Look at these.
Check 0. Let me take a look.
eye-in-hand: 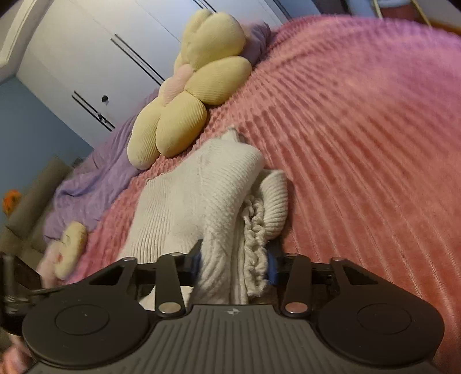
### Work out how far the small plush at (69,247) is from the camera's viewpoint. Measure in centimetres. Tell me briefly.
The depth is 62.3 centimeters.

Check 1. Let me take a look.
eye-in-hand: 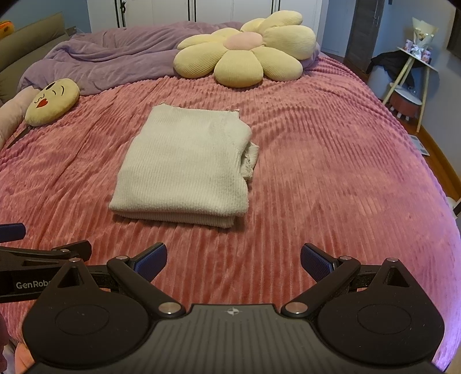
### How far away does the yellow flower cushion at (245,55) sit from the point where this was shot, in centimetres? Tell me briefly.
The depth is 60.1 centimeters.

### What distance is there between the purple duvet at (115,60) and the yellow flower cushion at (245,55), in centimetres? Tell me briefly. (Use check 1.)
Around 61.5 centimeters, point to point.

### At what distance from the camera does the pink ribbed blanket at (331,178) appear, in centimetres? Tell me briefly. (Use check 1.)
The camera is 34.7 centimeters from the pink ribbed blanket at (331,178).

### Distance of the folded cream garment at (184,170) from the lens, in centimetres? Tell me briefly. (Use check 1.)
The camera is 30.0 centimeters from the folded cream garment at (184,170).

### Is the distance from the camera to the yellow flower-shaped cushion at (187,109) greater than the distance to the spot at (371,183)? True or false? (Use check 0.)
true

